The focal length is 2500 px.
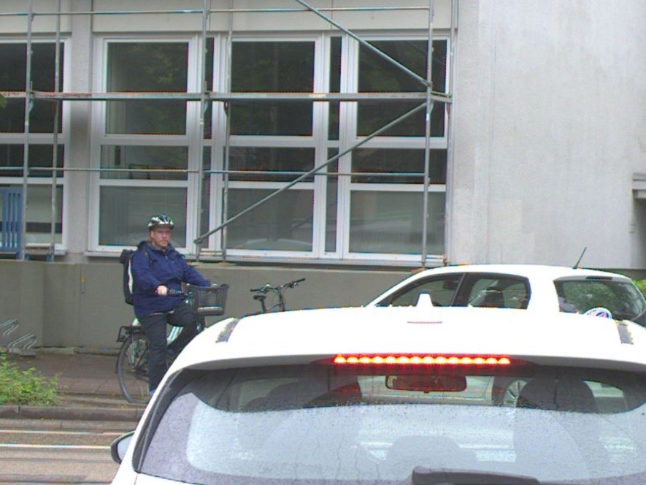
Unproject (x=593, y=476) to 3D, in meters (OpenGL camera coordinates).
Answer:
(0.59, -0.50, -5.40)

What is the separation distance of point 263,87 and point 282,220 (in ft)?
18.2

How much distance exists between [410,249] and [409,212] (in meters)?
0.49

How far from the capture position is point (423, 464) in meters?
5.44

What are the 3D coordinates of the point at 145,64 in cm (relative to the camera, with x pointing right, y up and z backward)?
(-240, 239, -3394)

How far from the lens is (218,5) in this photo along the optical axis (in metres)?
32.7

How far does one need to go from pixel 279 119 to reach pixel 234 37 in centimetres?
536

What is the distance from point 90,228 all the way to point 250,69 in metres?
3.15

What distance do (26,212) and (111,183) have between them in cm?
163

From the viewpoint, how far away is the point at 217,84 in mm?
32783

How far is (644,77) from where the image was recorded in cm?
3633

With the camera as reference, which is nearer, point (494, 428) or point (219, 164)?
point (494, 428)

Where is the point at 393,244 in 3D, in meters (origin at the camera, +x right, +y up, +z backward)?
(0.90, -0.02, -31.92)

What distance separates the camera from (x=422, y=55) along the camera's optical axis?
3690 cm

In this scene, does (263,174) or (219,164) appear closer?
(219,164)

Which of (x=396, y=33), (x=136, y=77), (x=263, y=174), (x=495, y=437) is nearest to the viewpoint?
(x=495, y=437)

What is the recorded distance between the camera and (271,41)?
32.5 meters

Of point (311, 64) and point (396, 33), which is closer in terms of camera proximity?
point (396, 33)

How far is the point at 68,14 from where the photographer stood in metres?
33.6

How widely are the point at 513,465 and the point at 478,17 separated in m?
26.0

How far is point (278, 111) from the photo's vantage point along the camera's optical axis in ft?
124

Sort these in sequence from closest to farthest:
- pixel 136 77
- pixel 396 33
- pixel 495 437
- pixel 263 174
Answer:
pixel 495 437, pixel 396 33, pixel 136 77, pixel 263 174

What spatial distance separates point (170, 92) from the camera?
3208 cm
